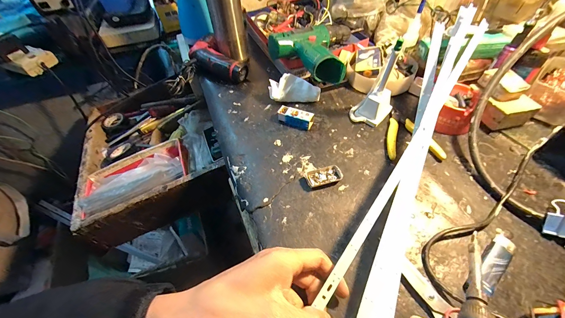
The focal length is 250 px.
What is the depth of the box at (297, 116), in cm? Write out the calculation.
Endpoints: (277, 112), (312, 123)
True size ≈ 6.5 cm
Size in the image = √((312 − 277)² + (123 − 112)²) = 37 px
Distance = focal length × true size ÷ size in the image = 250 × 6.5 ÷ 37 = 43.9 cm
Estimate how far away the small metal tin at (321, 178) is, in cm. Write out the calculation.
Endpoints: (306, 181), (341, 172)
True size ≈ 5.3 cm
Size in the image = √((341 − 306)² + (181 − 172)²) = 36 px
Distance = focal length × true size ÷ size in the image = 250 × 5.3 ÷ 36 = 36.8 cm
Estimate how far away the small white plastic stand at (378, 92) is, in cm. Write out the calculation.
Endpoints: (403, 39), (350, 119)
True size ≈ 15.7 cm
Size in the image = √((403 − 350)² + (119 − 39)²) = 96 px
Distance = focal length × true size ÷ size in the image = 250 × 15.7 ÷ 96 = 40.9 cm
